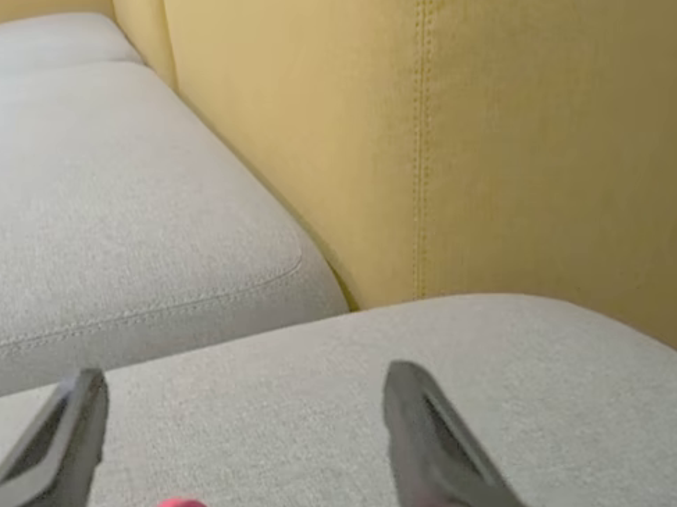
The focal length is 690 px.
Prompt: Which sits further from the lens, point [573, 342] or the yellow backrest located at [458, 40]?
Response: Probably the yellow backrest located at [458, 40].

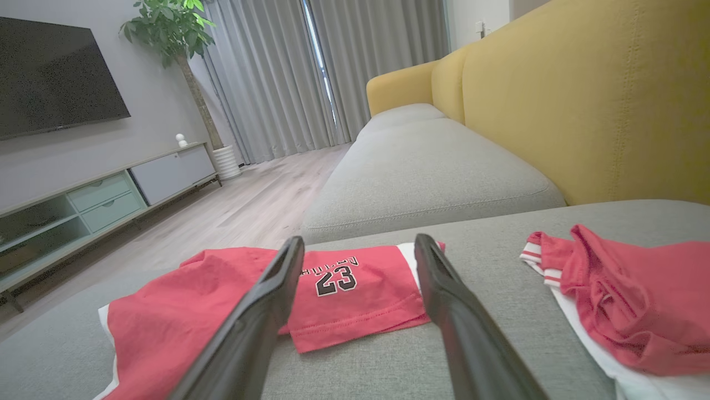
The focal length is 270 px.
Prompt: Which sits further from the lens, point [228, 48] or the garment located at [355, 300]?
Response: Probably point [228, 48].

